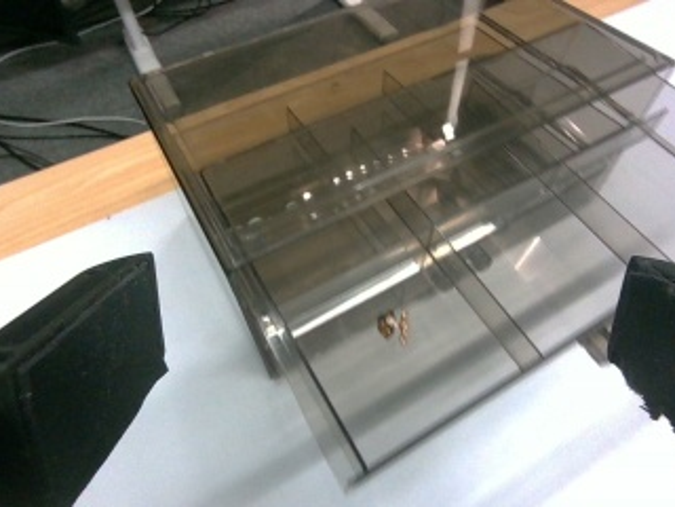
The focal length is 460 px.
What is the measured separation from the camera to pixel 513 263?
27.6 centimetres

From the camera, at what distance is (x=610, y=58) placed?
22.8cm

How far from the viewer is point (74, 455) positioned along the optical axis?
0.064 meters

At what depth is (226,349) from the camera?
0.250 m

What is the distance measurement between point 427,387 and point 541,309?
0.270 feet

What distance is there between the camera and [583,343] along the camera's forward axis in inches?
6.32

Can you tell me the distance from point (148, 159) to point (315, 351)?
22.2 centimetres

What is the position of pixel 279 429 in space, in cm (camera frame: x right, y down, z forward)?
(-2.9, 8.7, 22.5)

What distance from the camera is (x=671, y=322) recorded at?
0.245ft

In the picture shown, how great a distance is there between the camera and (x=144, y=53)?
1.395 m

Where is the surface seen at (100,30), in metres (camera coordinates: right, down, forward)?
(-0.846, -0.794, 1.619)

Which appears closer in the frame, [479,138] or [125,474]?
[479,138]

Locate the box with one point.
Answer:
(441, 189)

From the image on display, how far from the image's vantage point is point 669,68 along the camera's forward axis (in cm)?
21.7

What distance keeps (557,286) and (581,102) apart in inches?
4.23

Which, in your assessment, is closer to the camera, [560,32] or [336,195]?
[336,195]

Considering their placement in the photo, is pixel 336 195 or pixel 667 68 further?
pixel 667 68

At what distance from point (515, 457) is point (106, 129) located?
1.435 m
